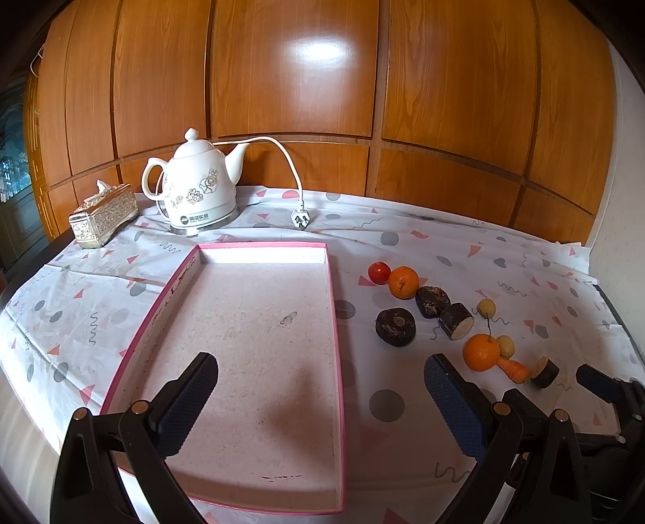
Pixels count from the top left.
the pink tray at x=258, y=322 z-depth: 252 millimeters
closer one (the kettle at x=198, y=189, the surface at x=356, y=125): the kettle at x=198, y=189
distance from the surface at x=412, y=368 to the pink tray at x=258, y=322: 163 millimeters
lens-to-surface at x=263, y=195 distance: 513 millimeters
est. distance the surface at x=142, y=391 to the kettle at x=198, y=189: 345 millimeters
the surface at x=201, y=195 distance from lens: 389 millimeters
